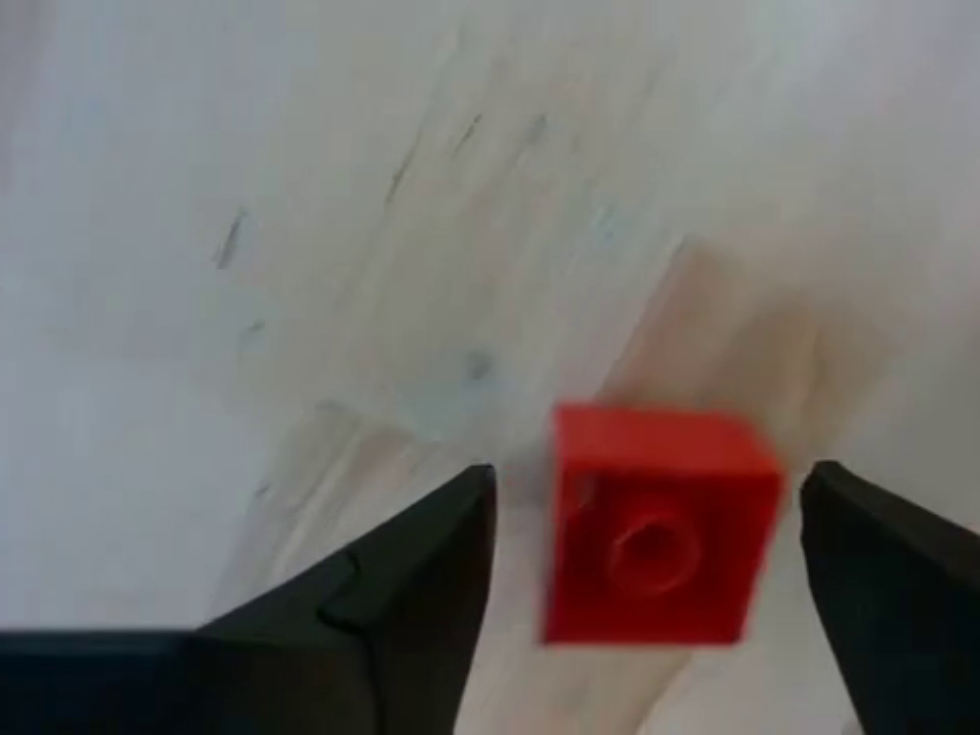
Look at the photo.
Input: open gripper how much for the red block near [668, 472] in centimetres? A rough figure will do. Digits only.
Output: 3
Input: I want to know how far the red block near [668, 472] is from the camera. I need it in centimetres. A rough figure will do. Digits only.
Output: 9
